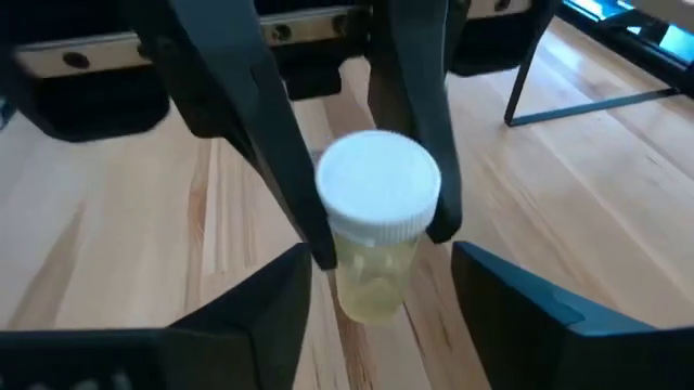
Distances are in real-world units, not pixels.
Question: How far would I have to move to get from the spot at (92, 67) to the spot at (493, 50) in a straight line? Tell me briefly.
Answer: Roughly 0.123 m.

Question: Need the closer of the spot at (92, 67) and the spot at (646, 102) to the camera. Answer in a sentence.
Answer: The spot at (92, 67) is the nearer one.

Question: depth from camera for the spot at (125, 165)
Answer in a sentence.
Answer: It's 0.326 m away.

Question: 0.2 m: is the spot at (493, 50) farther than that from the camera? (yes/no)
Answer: no

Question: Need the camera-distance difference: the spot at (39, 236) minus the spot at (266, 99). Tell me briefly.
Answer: Close to 0.187 m.

